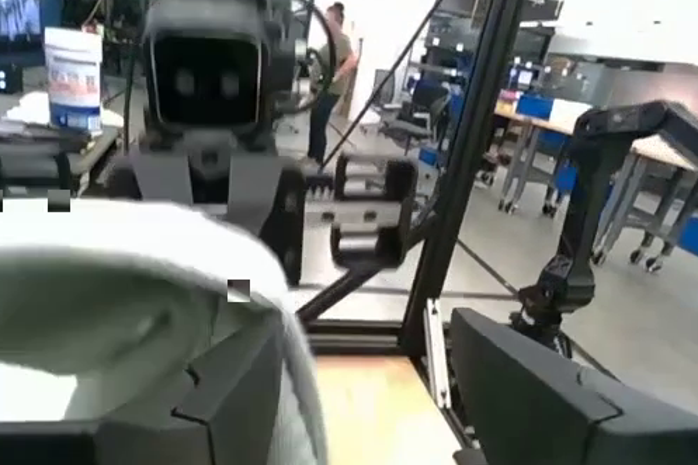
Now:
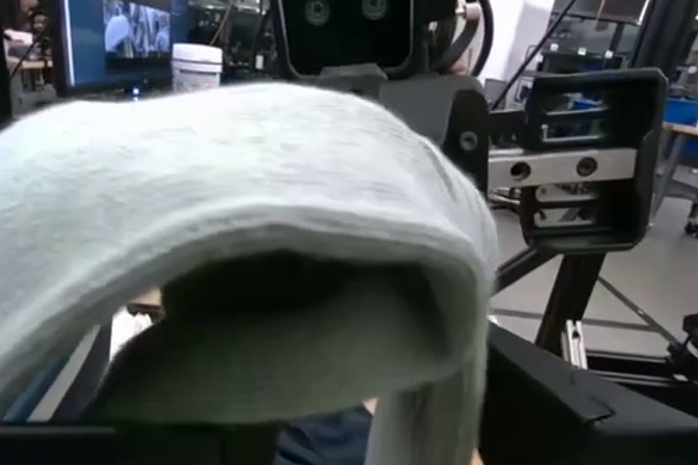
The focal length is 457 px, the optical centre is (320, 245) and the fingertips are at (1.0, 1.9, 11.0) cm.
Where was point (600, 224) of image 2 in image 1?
[381, 250]
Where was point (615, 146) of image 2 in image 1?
[391, 200]
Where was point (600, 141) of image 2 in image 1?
[383, 196]
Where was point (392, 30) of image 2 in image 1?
[244, 100]
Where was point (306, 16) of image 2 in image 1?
[176, 83]
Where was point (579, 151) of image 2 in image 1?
[367, 203]
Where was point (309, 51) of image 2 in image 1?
[177, 110]
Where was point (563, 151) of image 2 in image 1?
[358, 202]
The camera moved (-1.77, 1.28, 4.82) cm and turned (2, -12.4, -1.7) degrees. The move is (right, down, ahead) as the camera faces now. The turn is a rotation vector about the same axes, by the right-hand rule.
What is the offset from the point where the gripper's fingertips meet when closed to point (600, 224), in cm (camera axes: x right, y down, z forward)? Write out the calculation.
In image 1: (381, 250)
Lens distortion: small
Corrected for the turn = (381, 250) rotated by (-2, 12.4, 1.7) degrees = (486, 270)
Parallax in x = 486 - 600 = -114 px
Pixels from centre = 486 - 320 = 166 px
Depth = (focal length * move right - pixels from centre * move ahead) / parallax = (457 * (-1.77) - 166 * 4.82) / (-114) = (-808.89 - 800.12) / (-114) = -1609.01 / (-114) = 14.1 cm
Right of the camera = (x - centre x) * depth / focal length = (600 - 320) * 14.1 / 457 = 8.6 cm
Down from the camera = (y - centre y) * depth / focal length = (224 - 245) * 14.1 / 457 = -0.6 cm
Offset = (right, down, depth) - fingertips = (8.6, -0.6, 14.1) - (1.0, 1.9, 11.0) = (7.6, -2.5, 3.1) cm
Between the fingers? no
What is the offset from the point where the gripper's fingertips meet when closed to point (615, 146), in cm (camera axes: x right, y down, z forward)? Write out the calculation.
In image 1: (391, 200)
Lens distortion: small
Corrected for the turn = (391, 200) rotated by (-2, 12.4, 1.7) degrees = (498, 218)
Parallax in x = 498 - 615 = -117 px
Pixels from centre = 498 - 320 = 178 px
Depth = (focal length * move right - pixels from centre * move ahead) / parallax = (457 * (-1.77) - 178 * 4.82) / (-117) = (-808.89 - 857.96) / (-117) = -1666.85 / (-117) = 14.2 cm
Right of the camera ~ 9.3 cm
Down from the camera ~ -3.1 cm
Offset = (right, down, depth) - fingertips = (9.3, -3.1, 14.2) - (1.0, 1.9, 11.0) = (8.3, -5.0, 3.2) cm
Between the fingers? no
